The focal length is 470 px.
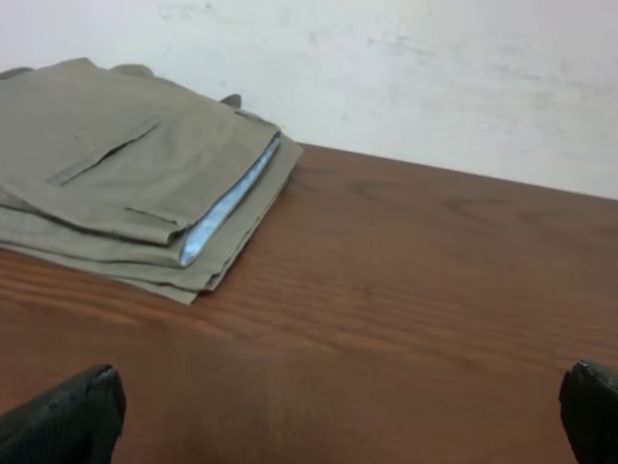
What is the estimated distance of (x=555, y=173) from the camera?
0.60 m

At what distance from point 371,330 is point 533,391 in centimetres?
12.1

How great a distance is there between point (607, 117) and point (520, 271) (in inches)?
10.99

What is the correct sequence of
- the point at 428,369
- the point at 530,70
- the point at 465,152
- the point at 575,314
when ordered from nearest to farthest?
the point at 428,369
the point at 575,314
the point at 530,70
the point at 465,152

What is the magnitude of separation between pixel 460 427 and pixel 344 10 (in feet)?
1.43

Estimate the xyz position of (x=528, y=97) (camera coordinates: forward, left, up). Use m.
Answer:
(0.548, -0.271, 0.166)

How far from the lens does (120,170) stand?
0.41 metres

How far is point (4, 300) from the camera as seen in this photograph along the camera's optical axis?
0.32 metres

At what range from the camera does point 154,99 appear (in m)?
0.49

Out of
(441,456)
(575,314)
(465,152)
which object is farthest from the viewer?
(465,152)

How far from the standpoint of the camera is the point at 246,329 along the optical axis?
1.074ft

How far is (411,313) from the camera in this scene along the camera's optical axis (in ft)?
1.20

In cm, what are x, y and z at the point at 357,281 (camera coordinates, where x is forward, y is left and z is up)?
(38.8, -4.1, -4.2)

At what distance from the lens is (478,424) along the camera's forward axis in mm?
287

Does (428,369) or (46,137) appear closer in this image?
(428,369)

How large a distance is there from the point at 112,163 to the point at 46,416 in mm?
372

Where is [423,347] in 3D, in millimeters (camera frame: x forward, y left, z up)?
(336, -84, -85)

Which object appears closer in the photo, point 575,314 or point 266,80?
point 575,314

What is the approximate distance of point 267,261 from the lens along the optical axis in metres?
0.39

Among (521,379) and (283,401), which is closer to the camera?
(283,401)

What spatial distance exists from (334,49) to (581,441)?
0.52 m

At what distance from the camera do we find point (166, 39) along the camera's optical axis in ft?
1.78

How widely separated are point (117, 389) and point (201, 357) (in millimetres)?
213
